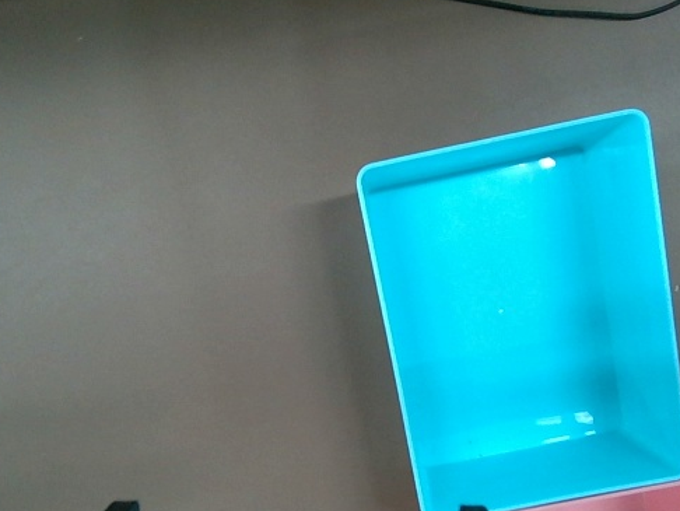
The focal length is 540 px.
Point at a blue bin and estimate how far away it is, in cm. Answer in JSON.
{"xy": [519, 258], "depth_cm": 54.2}
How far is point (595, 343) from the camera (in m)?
0.55
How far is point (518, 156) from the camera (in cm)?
50.2
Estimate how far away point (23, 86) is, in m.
0.53
